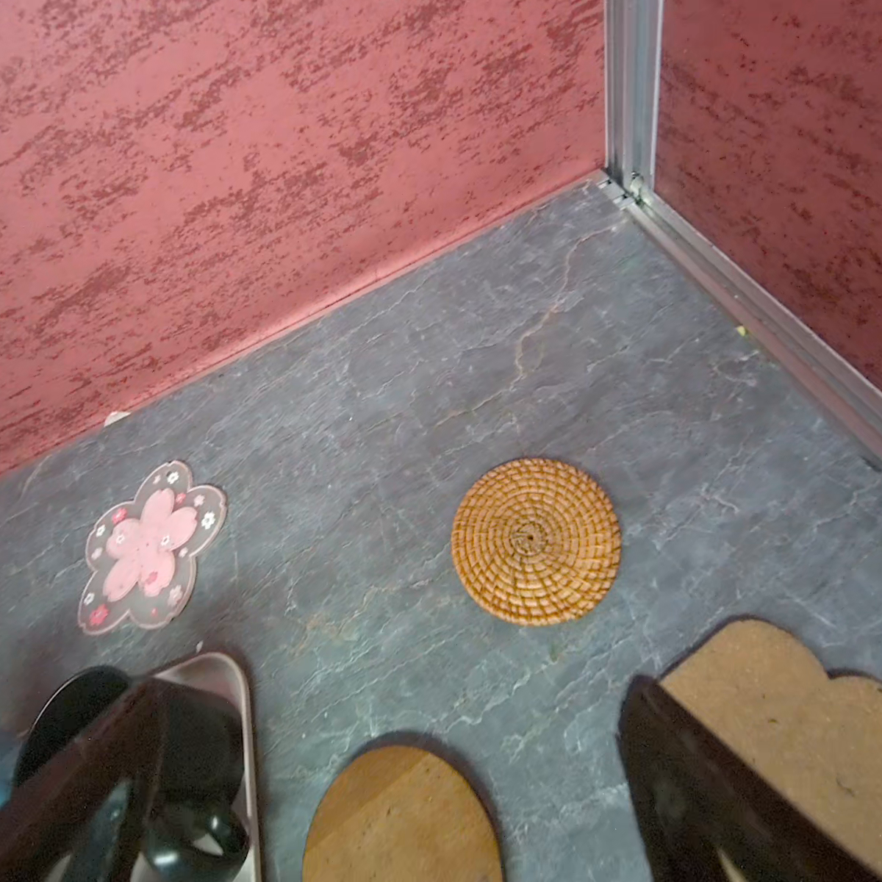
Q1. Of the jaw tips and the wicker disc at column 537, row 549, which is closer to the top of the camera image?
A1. the wicker disc at column 537, row 549

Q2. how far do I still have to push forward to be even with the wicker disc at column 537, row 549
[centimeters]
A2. around 19.3 centimeters

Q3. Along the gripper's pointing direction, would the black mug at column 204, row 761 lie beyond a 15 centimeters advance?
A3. no

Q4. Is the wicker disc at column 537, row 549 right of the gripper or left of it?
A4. right

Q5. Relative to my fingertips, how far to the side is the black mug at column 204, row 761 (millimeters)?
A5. left: 108 millimeters

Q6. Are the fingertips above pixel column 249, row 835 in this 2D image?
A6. yes

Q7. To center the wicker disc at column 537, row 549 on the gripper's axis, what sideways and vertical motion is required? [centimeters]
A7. right: 9.7 centimeters and down: 11.8 centimeters

